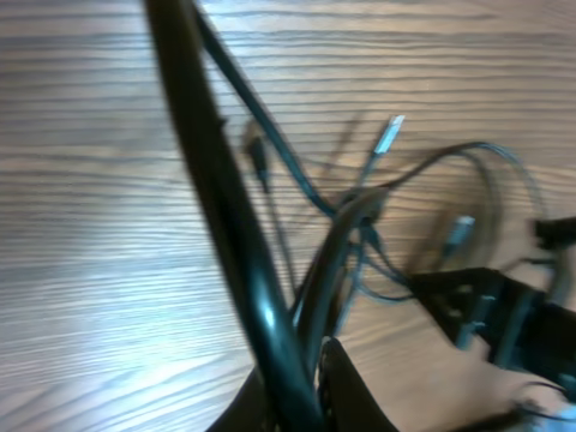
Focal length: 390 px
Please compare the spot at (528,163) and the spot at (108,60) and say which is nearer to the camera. The spot at (108,60)
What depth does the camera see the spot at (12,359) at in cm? 25.5 cm
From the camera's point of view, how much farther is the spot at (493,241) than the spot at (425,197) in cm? 5.9 cm
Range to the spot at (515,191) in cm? 37.9 cm
